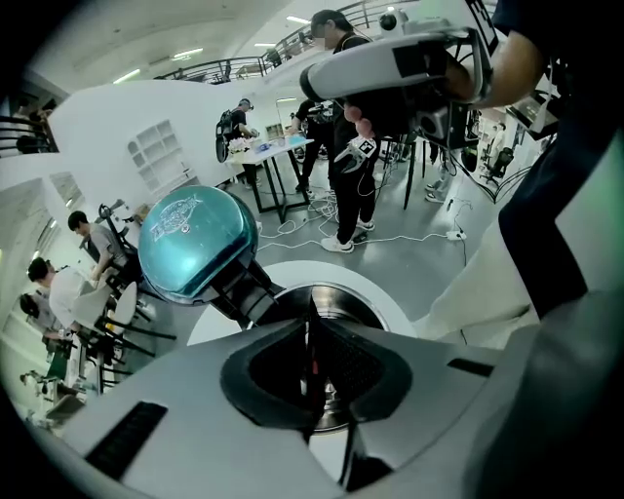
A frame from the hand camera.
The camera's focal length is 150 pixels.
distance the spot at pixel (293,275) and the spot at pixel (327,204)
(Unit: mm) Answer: Close to 1675 millimetres.
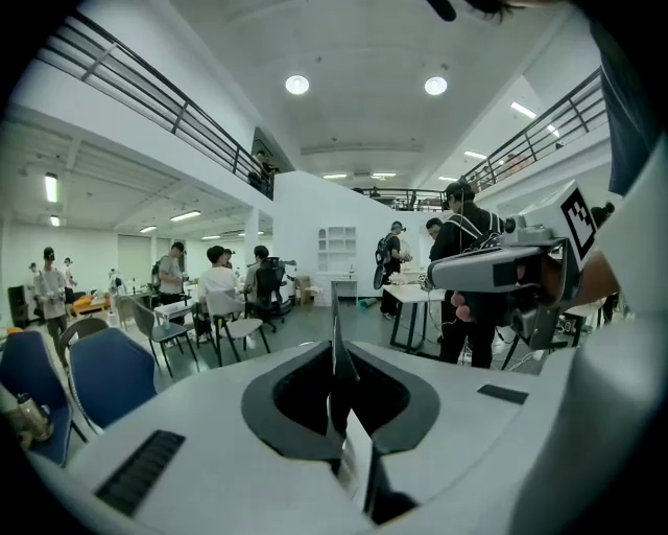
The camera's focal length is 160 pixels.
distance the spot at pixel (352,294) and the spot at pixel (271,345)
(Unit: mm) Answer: Close to 2789 millimetres.
